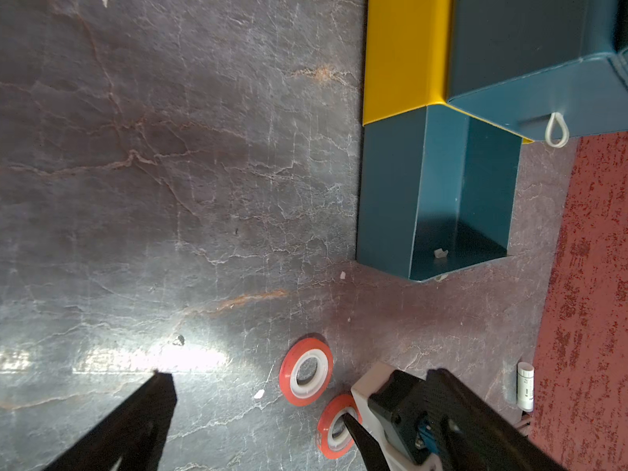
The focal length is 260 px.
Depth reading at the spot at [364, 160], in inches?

9.4

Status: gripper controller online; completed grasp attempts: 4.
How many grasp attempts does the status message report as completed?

4 grasp attempts

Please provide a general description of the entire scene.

The photo looks down on a dark, veined, glossy surface with a blue and yellow box-like unit at the upper right. Two red rings with pale centres lie near the dark gripper fingers at the bottom. A red textured area runs along the right side.

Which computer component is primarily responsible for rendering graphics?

The graphics processing unit (GPU)

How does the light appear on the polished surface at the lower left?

As a bright, glaring reflection

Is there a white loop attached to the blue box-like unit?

Yes, a white loop is attached to it.

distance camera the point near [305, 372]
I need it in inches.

9.2

